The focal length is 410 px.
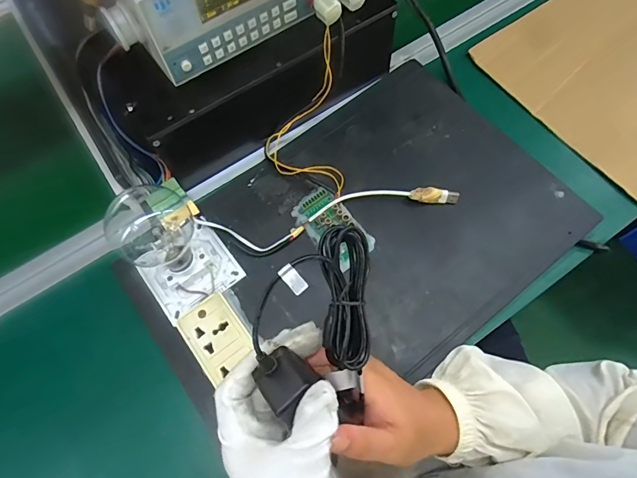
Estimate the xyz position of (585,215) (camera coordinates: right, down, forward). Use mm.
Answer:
(280, -24, 427)

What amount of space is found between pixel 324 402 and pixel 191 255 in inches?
9.05

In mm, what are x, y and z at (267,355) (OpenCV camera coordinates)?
(-31, 71, 249)

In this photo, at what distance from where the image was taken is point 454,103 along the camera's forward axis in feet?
1.633

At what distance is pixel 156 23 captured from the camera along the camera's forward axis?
328 millimetres

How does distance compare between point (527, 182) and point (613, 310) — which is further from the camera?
point (613, 310)

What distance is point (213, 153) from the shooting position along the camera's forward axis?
56.6 cm

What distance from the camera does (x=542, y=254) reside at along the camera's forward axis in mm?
418

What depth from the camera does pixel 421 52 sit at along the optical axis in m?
0.530

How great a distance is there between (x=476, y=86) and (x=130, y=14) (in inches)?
15.57

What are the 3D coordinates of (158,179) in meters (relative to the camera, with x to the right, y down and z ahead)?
(-0.173, -0.065, 0.441)

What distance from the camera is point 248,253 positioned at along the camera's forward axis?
43.6 centimetres

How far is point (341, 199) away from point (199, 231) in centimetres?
15.9

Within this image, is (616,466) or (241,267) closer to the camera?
(616,466)

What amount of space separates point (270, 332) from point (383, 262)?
0.448 ft

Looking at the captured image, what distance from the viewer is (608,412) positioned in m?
0.351

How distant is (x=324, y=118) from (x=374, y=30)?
11.2 cm

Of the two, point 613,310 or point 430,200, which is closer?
point 430,200

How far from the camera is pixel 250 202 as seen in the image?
46.1 centimetres

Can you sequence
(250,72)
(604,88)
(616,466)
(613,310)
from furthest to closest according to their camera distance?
(613,310)
(604,88)
(250,72)
(616,466)

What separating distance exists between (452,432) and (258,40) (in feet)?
1.273

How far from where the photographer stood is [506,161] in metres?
0.466

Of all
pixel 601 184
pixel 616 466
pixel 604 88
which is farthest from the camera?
pixel 604 88
